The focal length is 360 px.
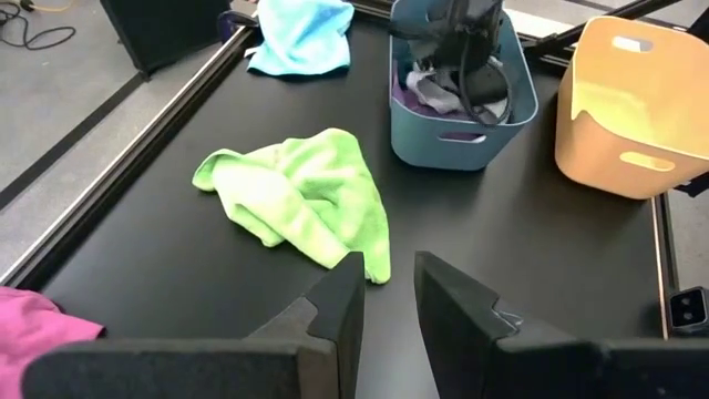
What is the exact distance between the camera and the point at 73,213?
452mm

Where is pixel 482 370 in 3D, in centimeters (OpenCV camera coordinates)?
(2.2, 2.9, 6.2)

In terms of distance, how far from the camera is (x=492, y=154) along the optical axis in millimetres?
478

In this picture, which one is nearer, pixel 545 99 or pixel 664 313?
pixel 664 313

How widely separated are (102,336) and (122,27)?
5.633ft

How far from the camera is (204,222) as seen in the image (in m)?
0.468

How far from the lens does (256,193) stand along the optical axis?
0.446 metres

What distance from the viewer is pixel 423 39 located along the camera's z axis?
0.467 m

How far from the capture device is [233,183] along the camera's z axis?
462mm

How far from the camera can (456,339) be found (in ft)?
0.239

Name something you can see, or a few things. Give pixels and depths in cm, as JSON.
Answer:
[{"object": "grey towel", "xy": [427, 91], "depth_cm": 47.9}]

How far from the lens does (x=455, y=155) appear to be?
480 mm

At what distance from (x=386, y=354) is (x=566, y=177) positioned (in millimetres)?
383

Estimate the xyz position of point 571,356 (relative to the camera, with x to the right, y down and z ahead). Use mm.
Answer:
(24, 17, 40)

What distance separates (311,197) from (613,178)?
0.419m

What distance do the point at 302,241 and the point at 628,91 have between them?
636 mm

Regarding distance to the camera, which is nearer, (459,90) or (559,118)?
(459,90)

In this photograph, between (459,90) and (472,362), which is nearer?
(472,362)
